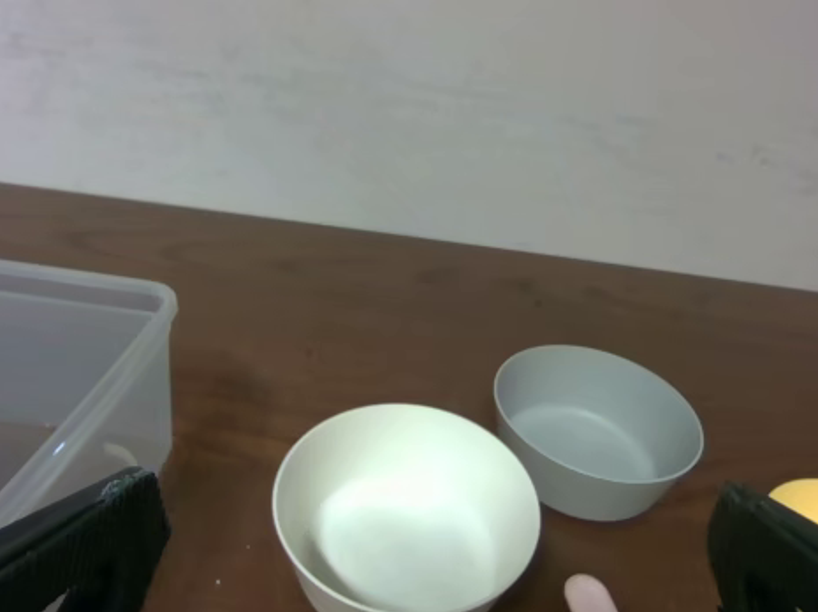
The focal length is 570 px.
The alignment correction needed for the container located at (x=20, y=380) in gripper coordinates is 21.9cm to the left and 8.6cm down.
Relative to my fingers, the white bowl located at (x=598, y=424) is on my right.
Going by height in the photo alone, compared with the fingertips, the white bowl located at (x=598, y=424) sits higher.
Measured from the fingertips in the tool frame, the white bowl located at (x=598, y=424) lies 11.3cm to the right, 15.5cm down and 24.7cm forward.
